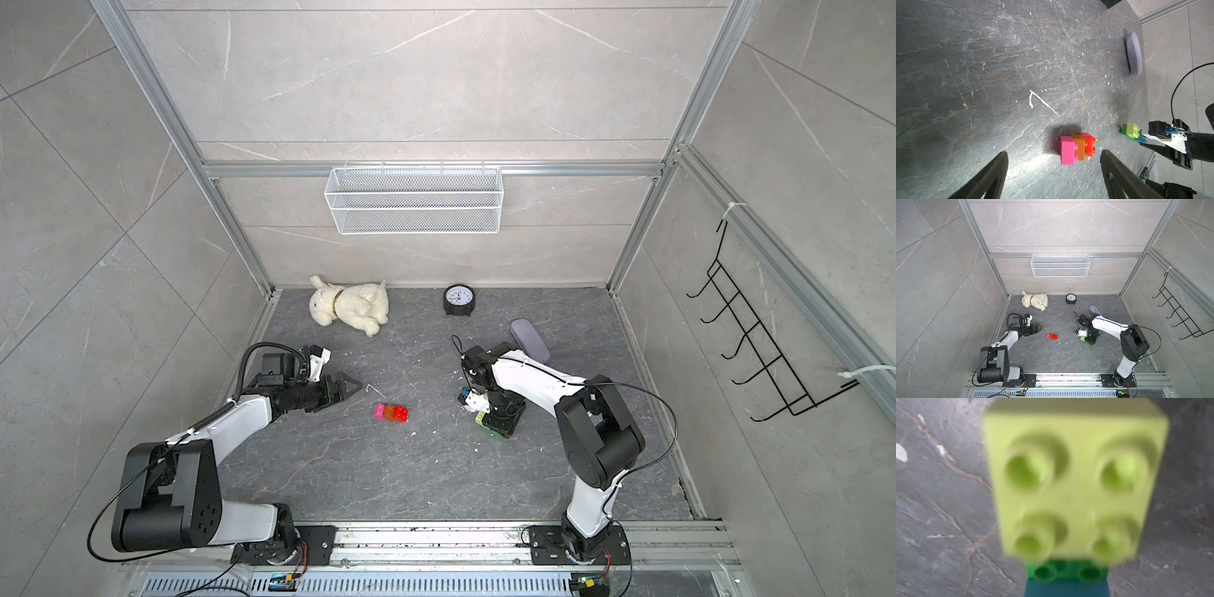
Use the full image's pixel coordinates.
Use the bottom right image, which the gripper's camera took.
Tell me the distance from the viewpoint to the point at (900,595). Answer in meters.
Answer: 0.163 m
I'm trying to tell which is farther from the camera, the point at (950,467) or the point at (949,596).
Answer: the point at (949,596)
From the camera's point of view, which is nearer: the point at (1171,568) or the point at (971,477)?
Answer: the point at (971,477)
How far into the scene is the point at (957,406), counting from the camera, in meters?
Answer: 0.085 m
